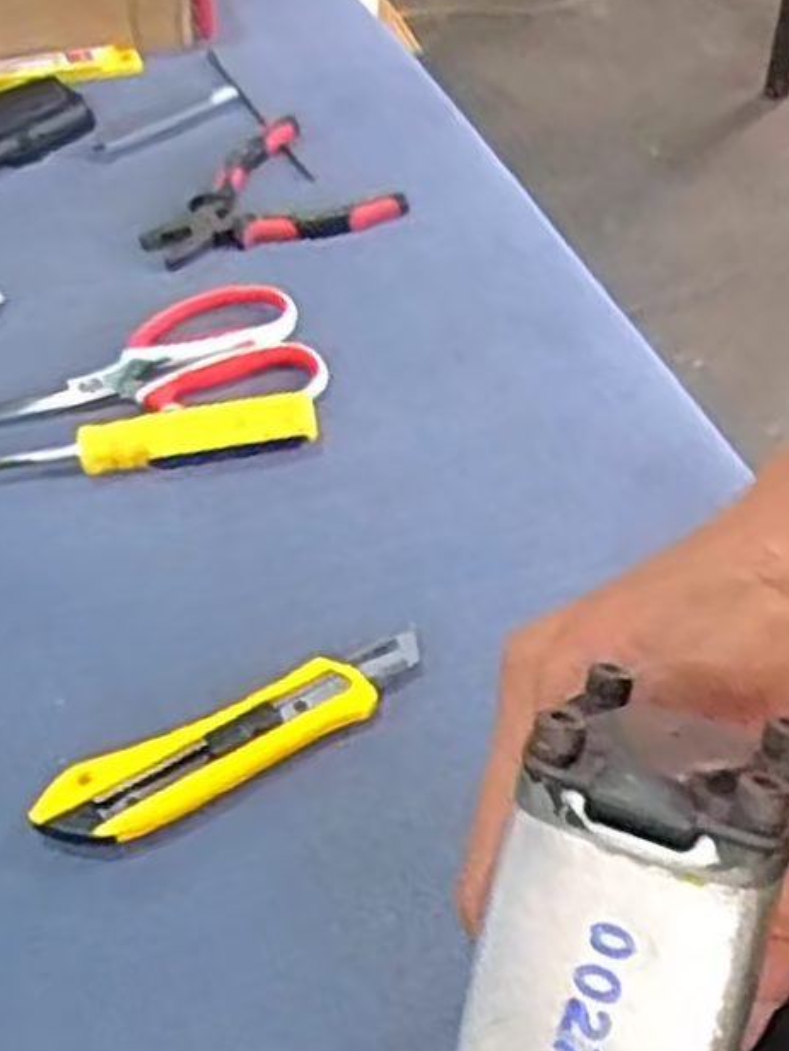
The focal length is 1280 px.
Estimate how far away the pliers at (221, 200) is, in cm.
77.2
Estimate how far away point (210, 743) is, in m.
0.52
